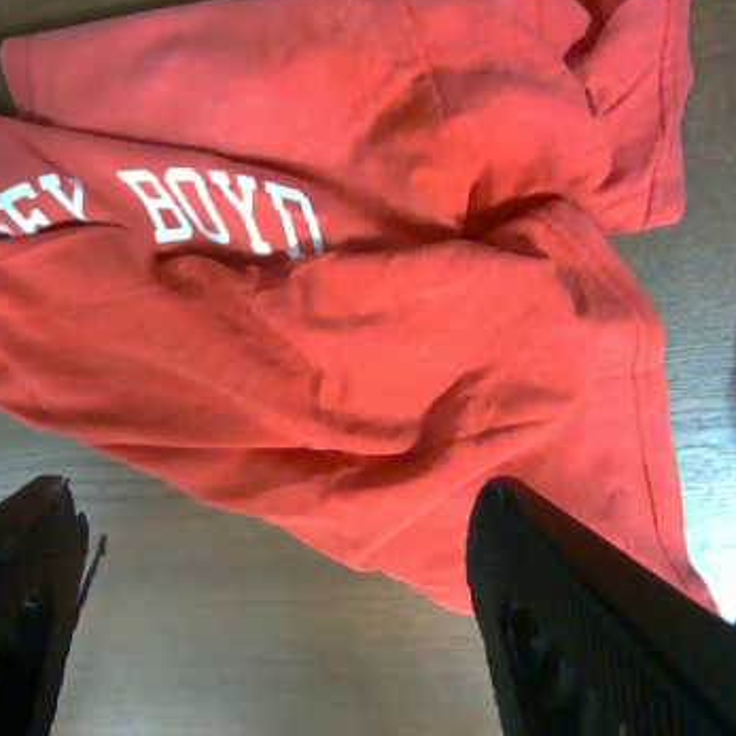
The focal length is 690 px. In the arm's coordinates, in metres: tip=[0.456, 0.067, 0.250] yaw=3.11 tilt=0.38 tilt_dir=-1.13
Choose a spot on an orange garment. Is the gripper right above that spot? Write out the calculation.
Orange garment: pixel (259, 268)
Where the gripper would land: (367, 382)
Offset right in the picture ≈ -0.052 m
Offset up in the picture ≈ 0.053 m
Picture right, in the arm's axes = (cos(yaw), sin(yaw)) = (cos(3.11), sin(3.11)) = (-1.000, 0.032)
Picture up, in the arm's axes = (-sin(yaw), cos(yaw)) = (-0.032, -1.000)
Move = offset right * picture right + offset up * picture up = -0.052 * (-1.000, 0.032) + 0.053 * (-0.032, -1.000) = (0.050, -0.055) m
New position = tip + move = (0.456, 0.067) + (0.050, -0.055) = (0.506, 0.012) m
Distance to move = sqrt(0.050^2 + (-0.055)^2) = 0.074 m
Lined up (within 0.02 m)? 0.074 >= 0.02, so no
